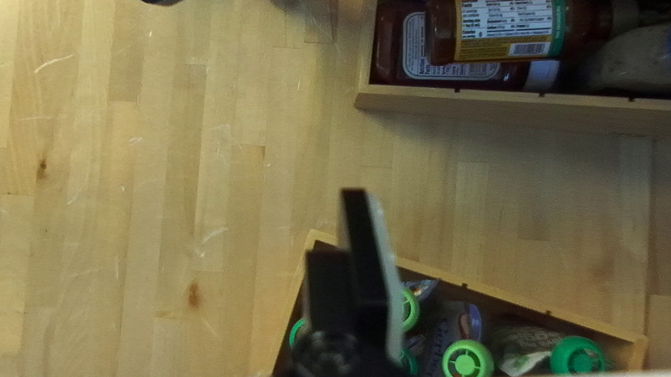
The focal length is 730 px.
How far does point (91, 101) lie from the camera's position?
63.5 cm

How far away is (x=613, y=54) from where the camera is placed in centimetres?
55.0

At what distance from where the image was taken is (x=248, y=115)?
2.108 ft

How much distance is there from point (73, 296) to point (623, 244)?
0.48 m

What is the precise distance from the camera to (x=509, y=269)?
2.117ft

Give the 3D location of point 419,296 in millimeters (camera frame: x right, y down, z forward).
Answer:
(60, 79, 539)

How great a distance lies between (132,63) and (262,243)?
195 millimetres

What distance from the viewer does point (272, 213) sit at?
0.64 m

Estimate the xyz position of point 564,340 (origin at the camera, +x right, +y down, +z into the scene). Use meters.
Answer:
(0.147, 0.099, 0.482)

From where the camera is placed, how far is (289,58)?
649 mm

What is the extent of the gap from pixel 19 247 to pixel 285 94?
267 millimetres

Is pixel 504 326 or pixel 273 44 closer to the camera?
pixel 504 326

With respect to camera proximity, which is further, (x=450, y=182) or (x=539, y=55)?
(x=450, y=182)

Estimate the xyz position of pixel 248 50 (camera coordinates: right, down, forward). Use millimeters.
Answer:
(-78, -122, 647)

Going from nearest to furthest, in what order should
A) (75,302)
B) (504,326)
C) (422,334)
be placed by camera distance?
(422,334) → (504,326) → (75,302)

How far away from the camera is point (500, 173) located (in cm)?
65.2

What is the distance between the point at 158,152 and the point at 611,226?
39.9 cm

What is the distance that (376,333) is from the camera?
122mm

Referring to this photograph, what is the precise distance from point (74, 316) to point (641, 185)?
1.658 ft

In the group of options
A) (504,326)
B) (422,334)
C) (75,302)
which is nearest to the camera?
(422,334)

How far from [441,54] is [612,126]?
168 mm

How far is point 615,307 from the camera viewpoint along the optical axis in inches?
25.48

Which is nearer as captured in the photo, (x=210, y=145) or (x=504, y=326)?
(x=504, y=326)
